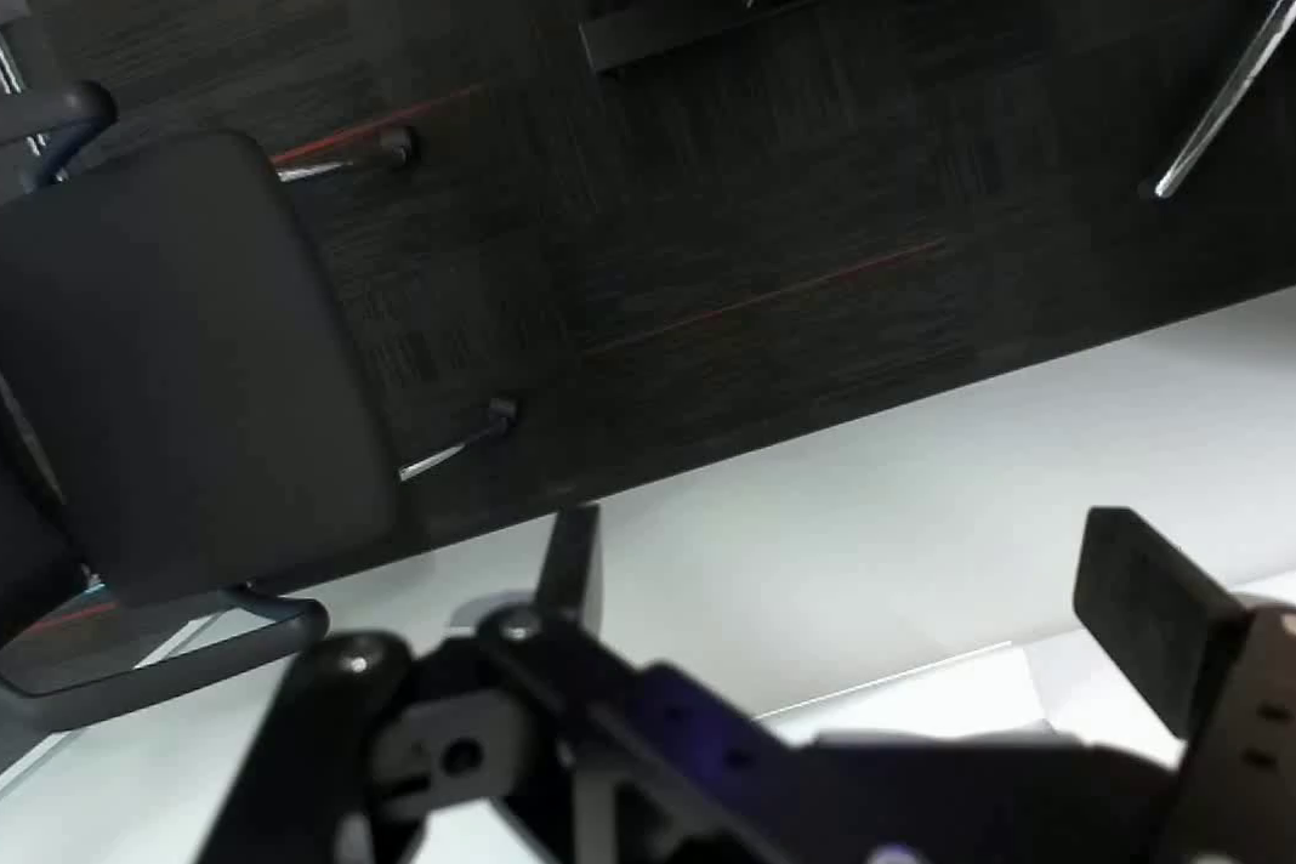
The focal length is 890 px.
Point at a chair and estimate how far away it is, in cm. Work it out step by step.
Position in the image: (180, 379)
Edge pixels: (154, 146), (154, 703)
Apparent size = 703 - 146 = 557 px
Actual size ~ 62.9 cm
Depth = focal length * actual size / apparent size = 890 * 62.9 / 557 = 100.5 cm
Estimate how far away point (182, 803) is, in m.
0.887
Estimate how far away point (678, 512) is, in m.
1.176
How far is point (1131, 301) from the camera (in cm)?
136.2
